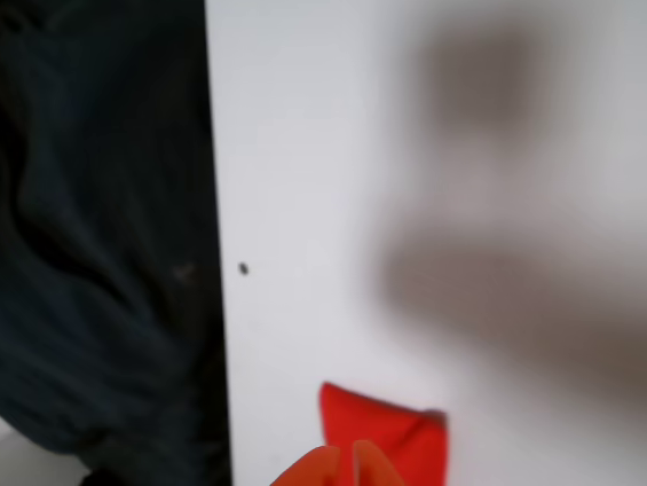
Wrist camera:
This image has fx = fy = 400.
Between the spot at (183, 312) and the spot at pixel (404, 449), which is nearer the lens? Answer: The spot at pixel (404, 449)
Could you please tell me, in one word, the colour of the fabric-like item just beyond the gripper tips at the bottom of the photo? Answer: Red
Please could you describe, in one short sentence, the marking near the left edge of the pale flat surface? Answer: It is a small, dark spot.
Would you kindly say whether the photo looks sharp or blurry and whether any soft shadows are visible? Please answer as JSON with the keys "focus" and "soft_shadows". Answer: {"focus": "blurry", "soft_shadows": true}
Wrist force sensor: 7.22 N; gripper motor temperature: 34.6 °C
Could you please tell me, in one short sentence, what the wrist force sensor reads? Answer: The wrist force sensor reads 7.22 N.
